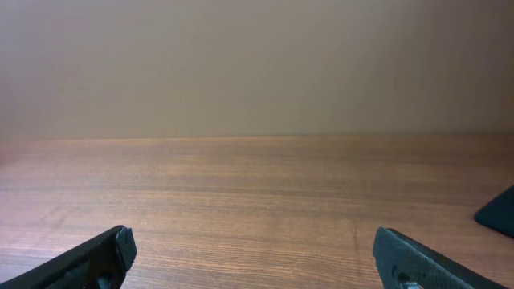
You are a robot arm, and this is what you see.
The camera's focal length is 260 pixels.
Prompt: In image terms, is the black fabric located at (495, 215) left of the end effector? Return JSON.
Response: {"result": false}

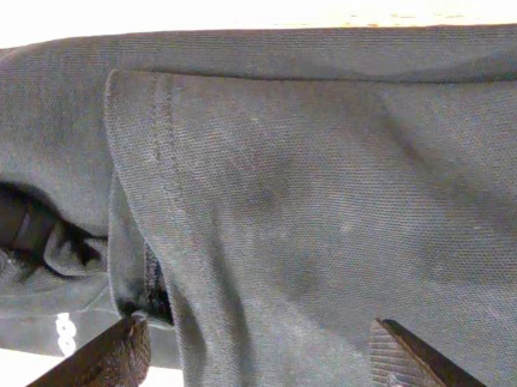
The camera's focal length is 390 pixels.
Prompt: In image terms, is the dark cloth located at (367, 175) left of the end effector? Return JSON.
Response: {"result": false}

